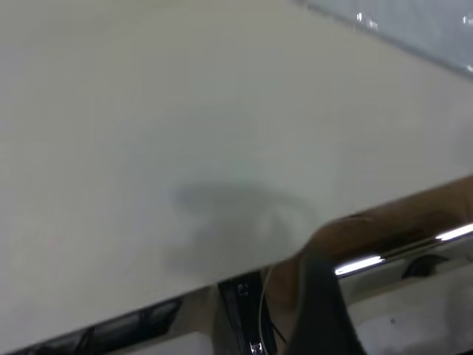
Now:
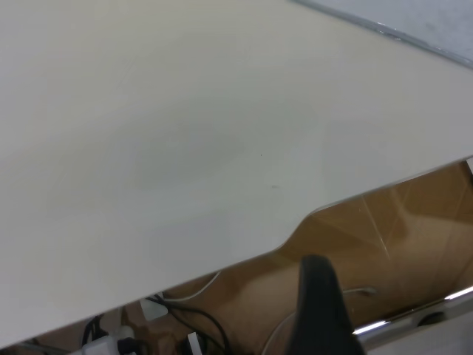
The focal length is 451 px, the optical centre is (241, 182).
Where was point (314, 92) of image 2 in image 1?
[331, 108]
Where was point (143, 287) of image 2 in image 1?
[177, 290]
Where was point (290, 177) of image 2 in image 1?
[306, 192]
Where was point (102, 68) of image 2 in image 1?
[127, 84]
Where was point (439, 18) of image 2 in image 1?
[460, 29]
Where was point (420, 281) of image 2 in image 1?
[417, 209]
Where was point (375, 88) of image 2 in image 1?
[390, 104]
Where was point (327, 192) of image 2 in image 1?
[338, 207]
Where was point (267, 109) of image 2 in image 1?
[286, 125]
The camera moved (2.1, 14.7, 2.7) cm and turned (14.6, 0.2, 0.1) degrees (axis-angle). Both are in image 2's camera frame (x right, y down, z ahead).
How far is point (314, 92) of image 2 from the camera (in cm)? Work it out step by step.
Match in image 1: (331, 108)
Lens distortion: small
With the camera's turn undone = (331, 108) rotated by (-14.6, -0.2, -0.1) degrees = (329, 224)
Disparity in y = 224 - 92 = 132 px
Pixels from centre = 224 - 182 = 42 px
Depth = (focal length · move down - pixels from centre · move ahead) / disparity = (451 · 14.7 - 42 · 2.7) / 132 = (6629.7 - 113.4) / 132 = 6516.3 / 132 = 49.4 cm
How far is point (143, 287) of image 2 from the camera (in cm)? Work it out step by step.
Match in image 1: (177, 290)
Lens distortion: small
With the camera's turn undone = (177, 290) rotated by (-14.6, -0.2, -0.1) degrees = (169, 423)
Disparity in y = 423 - 287 = 136 px
Pixels from centre = 423 - 182 = 241 px
Depth = (focal length · move down - pixels from centre · move ahead) / disparity = (451 · 14.7 - 241 · 2.7) / 136 = (6629.7 - 650.7) / 136 = 5979 / 136 = 44.0 cm
